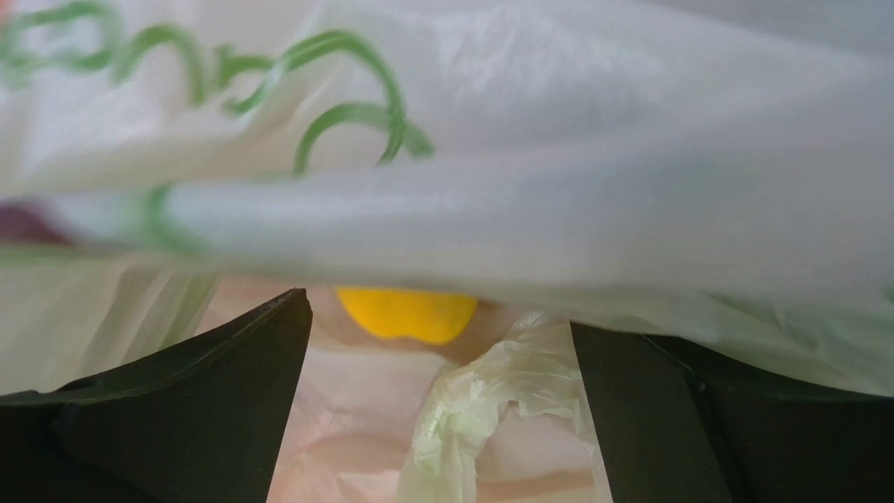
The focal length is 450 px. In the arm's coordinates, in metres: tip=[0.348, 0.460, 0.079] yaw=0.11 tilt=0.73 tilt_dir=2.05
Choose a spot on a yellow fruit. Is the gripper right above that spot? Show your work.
Yellow fruit: at (404, 313)
Spot straight below the gripper: (463, 278)
Offset right in the image ~ -0.027 m
Offset up in the image ~ -0.018 m
Image right, in the arm's axes = (cos(yaw), sin(yaw)) = (cos(0.11), sin(0.11)) = (0.994, 0.110)
Image up, in the arm's axes = (-sin(yaw), cos(yaw)) = (-0.110, 0.994)
Move = offset right * image right + offset up * image up = -0.027 * (0.994, 0.110) + (-0.018) * (-0.110, 0.994) = (-0.025, -0.021) m
New position = tip + move = (0.348, 0.460) + (-0.025, -0.021) = (0.323, 0.439) m
Length of the move = sqrt((-0.025)**2 + (-0.021)**2) = 0.033 m
Lined up (within 0.02 m)? 0.033 >= 0.02, so no
